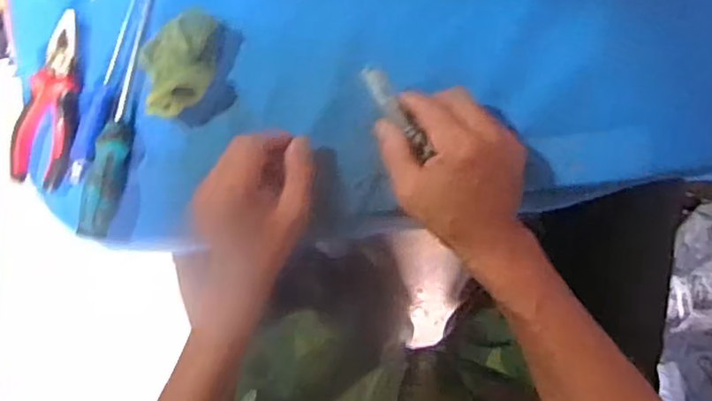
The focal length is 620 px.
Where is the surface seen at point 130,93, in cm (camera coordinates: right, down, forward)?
(-20.2, -9.6, 55.3)

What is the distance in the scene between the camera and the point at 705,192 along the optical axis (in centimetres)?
104.7

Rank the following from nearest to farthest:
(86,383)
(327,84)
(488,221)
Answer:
(488,221)
(327,84)
(86,383)

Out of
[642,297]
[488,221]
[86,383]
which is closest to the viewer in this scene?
[488,221]

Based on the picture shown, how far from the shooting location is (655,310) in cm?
63.7

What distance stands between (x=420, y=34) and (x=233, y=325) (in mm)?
281

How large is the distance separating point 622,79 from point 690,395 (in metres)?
0.729

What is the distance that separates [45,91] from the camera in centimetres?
55.9

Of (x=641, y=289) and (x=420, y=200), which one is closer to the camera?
(x=420, y=200)

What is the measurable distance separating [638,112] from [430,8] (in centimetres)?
18.8

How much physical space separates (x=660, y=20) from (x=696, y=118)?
0.084m

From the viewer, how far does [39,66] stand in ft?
1.871

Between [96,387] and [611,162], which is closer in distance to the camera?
[611,162]

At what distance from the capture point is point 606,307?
0.654m

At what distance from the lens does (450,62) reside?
0.507 m

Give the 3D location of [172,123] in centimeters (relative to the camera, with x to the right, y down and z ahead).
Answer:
(-16.0, -6.8, 54.0)

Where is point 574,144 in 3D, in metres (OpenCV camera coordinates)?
(0.176, -0.045, 0.496)

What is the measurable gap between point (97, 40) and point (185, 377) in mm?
314

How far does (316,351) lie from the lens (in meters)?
0.666

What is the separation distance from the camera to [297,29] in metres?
0.537

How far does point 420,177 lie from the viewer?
461 millimetres

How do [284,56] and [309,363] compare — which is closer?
[284,56]

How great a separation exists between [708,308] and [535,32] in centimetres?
73.7
